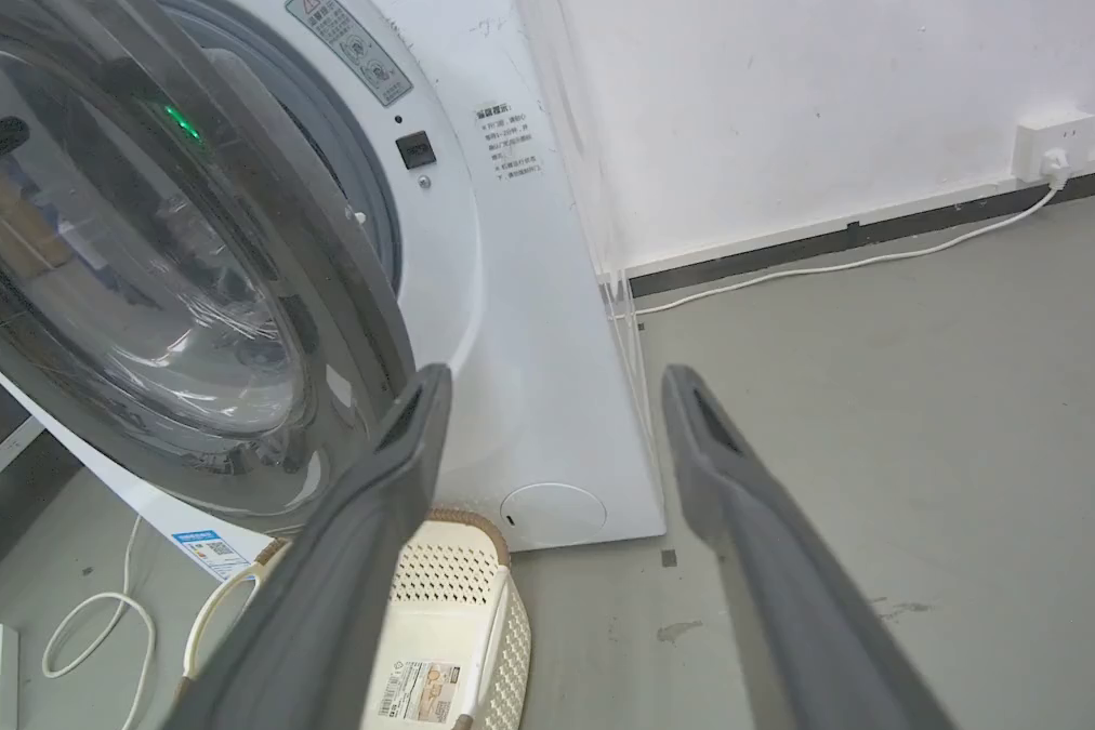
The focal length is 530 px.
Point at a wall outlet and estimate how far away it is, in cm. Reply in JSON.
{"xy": [1061, 129], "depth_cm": 76.4}
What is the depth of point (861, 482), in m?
0.592
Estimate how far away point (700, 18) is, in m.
0.749
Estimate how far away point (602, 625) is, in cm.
55.8
